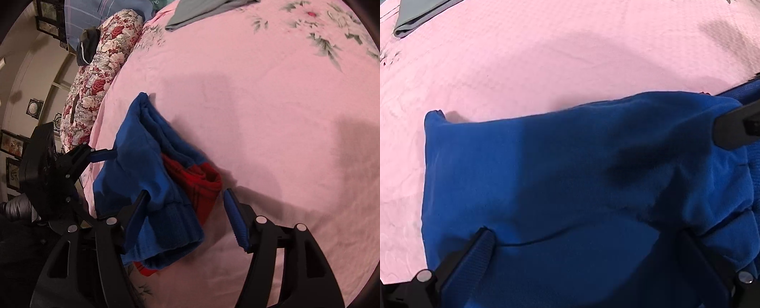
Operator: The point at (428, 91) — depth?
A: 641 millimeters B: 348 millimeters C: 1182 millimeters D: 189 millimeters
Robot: D
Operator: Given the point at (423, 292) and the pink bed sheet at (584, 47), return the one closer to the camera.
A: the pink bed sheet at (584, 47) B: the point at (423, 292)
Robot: B
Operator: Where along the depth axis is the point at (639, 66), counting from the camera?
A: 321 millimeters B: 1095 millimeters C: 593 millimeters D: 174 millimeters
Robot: D
